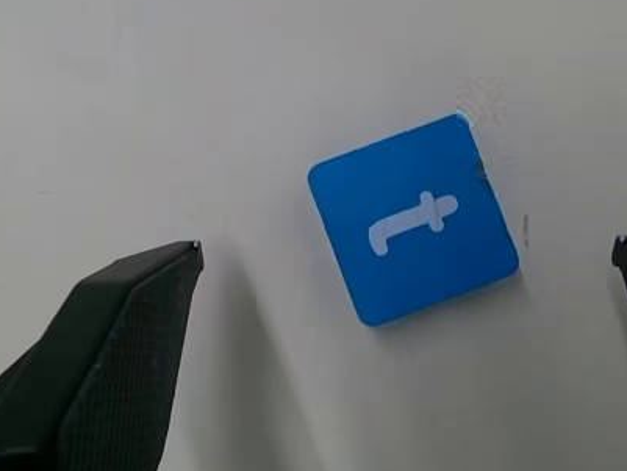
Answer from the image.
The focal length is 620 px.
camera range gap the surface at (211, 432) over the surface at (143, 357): 57 mm.
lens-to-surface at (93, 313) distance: 73 mm.
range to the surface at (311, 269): 137 mm.
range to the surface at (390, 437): 136 mm.
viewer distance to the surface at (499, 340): 135 mm.
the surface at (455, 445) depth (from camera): 135 mm.
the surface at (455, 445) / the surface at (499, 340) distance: 25 mm.
